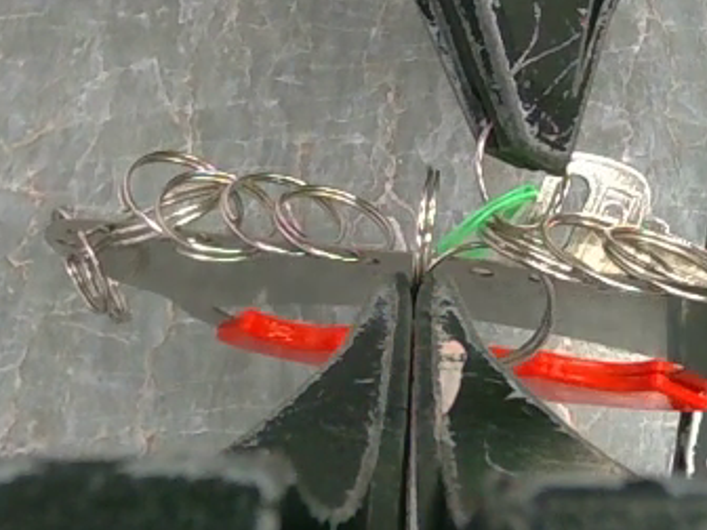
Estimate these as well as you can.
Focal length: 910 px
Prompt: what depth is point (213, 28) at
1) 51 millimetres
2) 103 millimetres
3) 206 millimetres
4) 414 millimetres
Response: 4) 414 millimetres

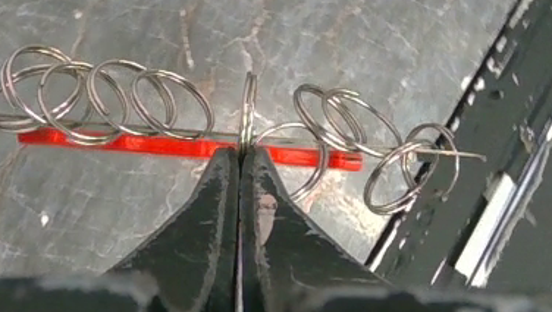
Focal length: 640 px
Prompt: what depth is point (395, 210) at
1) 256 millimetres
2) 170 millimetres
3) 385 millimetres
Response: 3) 385 millimetres

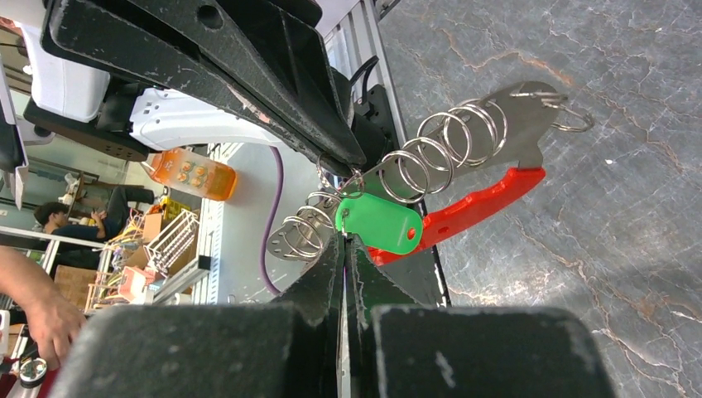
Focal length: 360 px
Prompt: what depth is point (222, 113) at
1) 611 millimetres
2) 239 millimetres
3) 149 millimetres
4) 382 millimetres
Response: 4) 382 millimetres

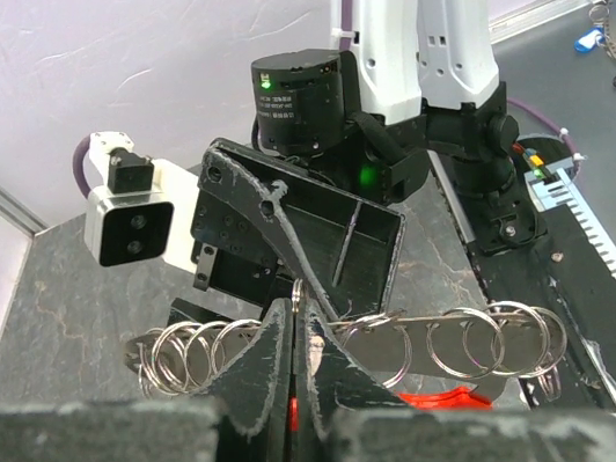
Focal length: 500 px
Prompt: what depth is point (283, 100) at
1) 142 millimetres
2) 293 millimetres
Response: 2) 293 millimetres

